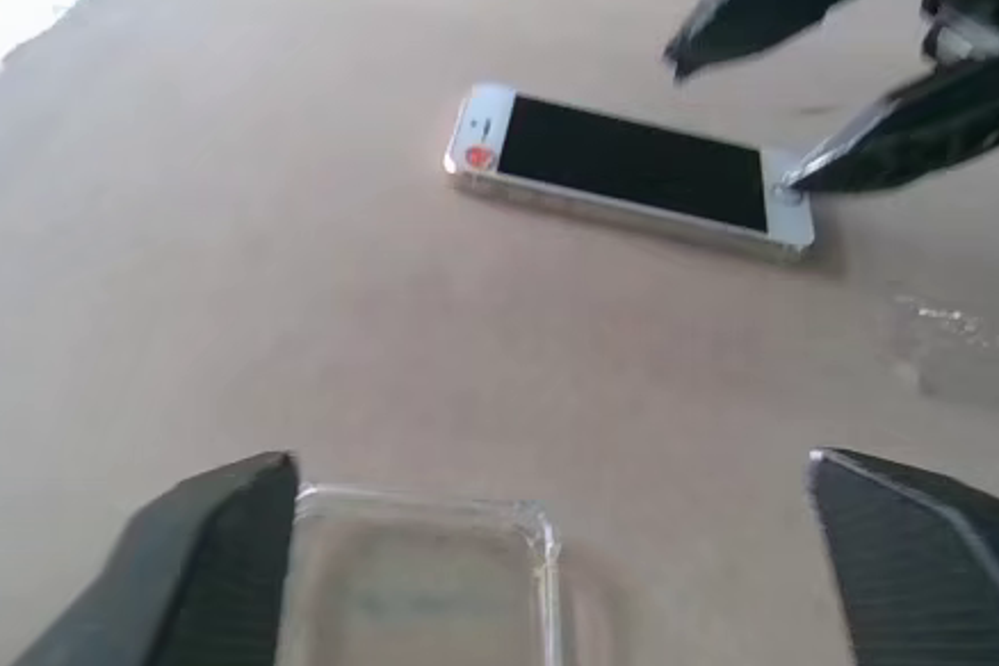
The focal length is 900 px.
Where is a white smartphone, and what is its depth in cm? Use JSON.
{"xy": [521, 147], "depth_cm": 29.5}
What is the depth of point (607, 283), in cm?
26.9
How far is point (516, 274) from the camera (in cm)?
26.5
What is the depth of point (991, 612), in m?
0.069
